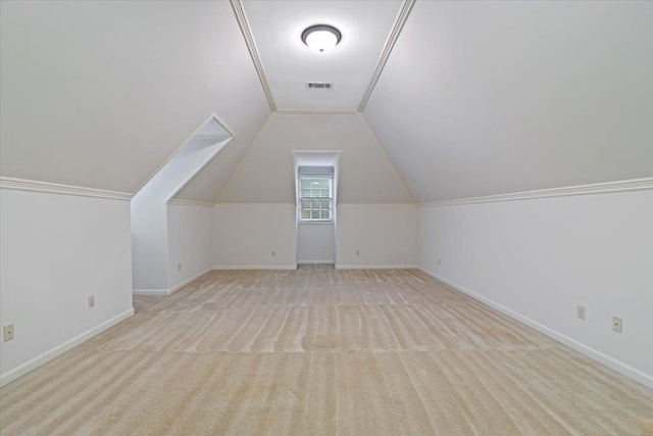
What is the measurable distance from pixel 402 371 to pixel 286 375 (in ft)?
2.75

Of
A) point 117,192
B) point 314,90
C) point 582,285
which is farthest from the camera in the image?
point 314,90

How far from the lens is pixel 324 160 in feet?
21.2

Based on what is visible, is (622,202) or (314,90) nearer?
(622,202)

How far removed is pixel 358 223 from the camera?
21.6 ft

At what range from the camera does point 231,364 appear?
2338mm

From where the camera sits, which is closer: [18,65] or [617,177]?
[18,65]

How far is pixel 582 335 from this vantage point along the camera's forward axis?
247 centimetres

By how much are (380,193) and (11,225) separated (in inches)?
208

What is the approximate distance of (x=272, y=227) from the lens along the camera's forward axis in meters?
6.56

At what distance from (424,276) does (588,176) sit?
143 inches

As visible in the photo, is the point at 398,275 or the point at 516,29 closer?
the point at 516,29

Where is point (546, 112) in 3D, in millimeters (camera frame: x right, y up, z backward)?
(1571, 751, -2188)

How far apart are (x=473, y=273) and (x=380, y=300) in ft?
4.38

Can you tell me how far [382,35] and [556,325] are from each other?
3022 millimetres

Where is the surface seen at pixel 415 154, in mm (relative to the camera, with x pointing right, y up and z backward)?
(1304, 924, -4473)

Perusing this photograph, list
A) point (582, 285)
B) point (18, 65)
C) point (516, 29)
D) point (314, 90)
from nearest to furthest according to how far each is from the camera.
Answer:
point (18, 65) → point (516, 29) → point (582, 285) → point (314, 90)

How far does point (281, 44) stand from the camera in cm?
292

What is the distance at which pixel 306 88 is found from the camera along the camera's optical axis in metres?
3.92

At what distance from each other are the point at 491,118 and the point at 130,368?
11.6 ft

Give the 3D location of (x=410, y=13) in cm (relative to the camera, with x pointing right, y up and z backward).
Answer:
(66, 161, -241)

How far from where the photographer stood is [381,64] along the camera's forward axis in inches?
128

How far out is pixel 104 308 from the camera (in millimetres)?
3053
